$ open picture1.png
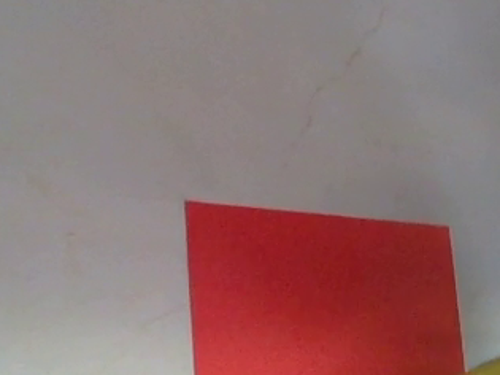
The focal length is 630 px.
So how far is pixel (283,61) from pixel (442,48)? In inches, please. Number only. 6.1
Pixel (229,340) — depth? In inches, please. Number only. 10.1
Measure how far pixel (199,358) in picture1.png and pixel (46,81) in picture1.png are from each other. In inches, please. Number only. 4.7
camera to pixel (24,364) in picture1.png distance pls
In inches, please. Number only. 7.9
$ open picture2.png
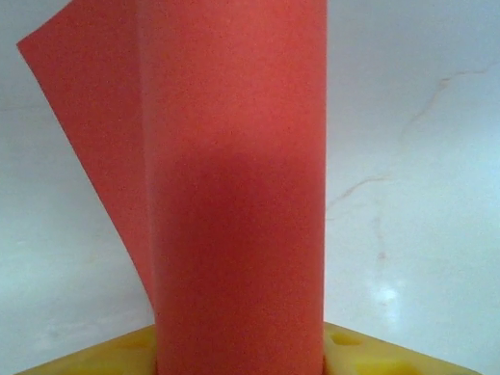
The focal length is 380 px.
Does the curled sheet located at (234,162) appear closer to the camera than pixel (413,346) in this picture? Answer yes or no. yes
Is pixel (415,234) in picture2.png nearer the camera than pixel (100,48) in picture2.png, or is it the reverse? pixel (100,48) in picture2.png
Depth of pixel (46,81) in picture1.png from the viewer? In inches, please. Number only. 9.0
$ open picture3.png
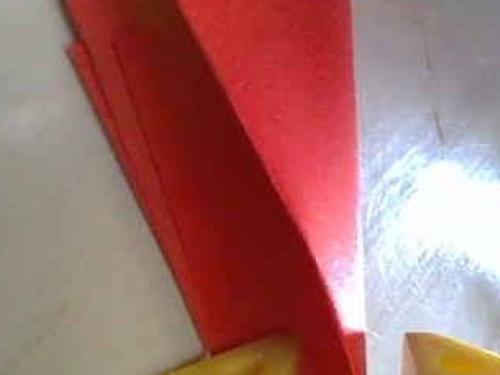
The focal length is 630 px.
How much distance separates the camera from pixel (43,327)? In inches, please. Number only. 2.7
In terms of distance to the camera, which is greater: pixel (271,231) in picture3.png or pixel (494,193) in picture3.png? pixel (494,193) in picture3.png
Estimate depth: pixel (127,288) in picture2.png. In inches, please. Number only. 5.4
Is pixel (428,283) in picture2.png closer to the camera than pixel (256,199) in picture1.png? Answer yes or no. yes
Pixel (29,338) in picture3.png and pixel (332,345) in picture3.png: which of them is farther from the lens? pixel (332,345) in picture3.png
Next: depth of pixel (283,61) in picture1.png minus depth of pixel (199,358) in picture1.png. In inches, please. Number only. 2.8
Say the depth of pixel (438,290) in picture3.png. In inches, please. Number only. 6.2
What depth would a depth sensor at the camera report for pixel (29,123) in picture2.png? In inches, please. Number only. 4.6
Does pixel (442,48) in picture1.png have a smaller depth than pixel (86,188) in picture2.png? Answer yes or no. no
